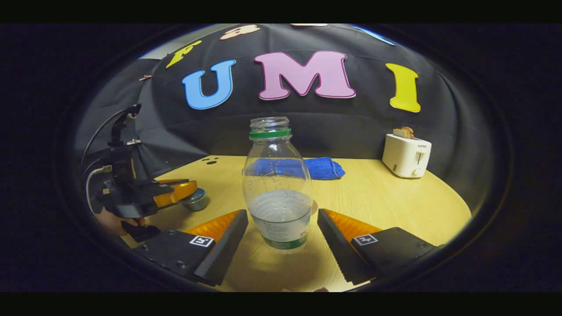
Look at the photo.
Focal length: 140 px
Less than 20 cm between the lens and the surface at (330, 216)? Return JSON.
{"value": true}
Less than 11 cm between the lens and the surface at (278, 253)? Return JSON.
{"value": false}
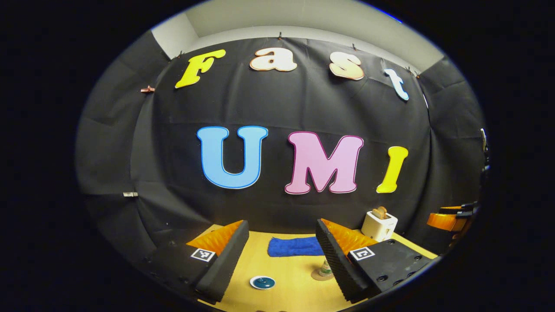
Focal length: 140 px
Less than 20 cm between the lens and the surface at (366, 165)? Return JSON.
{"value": false}
Less than 30 cm between the lens and the surface at (182, 140)? Return JSON.
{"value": false}
